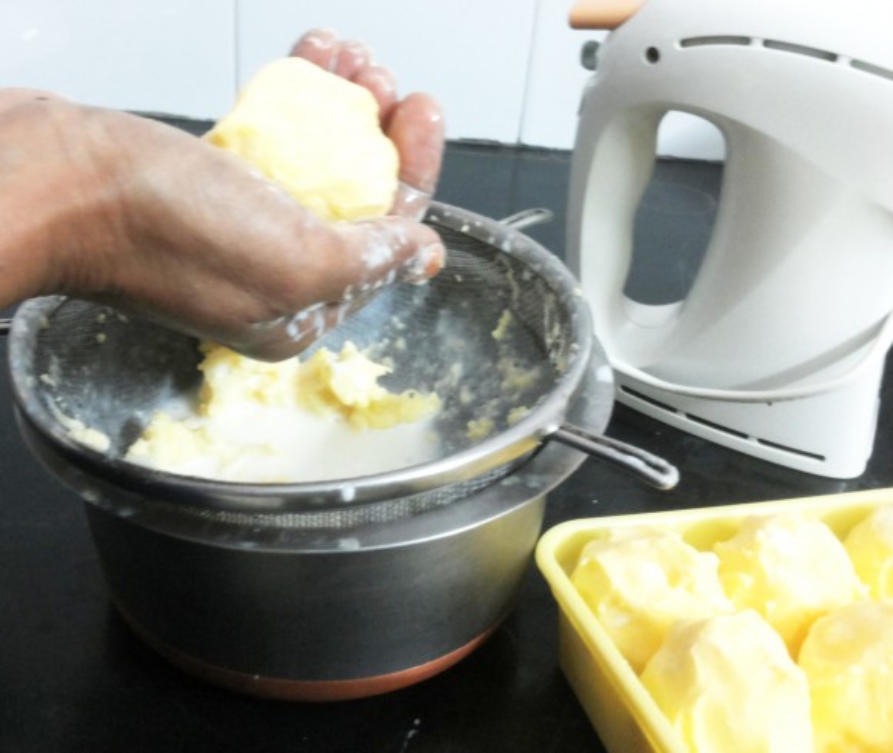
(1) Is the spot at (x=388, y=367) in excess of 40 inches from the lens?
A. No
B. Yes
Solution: A
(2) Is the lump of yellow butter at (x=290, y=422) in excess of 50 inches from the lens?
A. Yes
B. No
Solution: B
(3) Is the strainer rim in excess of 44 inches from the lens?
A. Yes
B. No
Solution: B
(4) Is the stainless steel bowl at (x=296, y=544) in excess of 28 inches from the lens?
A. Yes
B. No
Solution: B
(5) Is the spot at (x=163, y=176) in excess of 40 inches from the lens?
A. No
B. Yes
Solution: A
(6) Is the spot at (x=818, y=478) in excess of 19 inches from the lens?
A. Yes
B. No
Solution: A
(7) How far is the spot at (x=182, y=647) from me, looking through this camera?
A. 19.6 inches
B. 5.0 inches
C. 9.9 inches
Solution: A
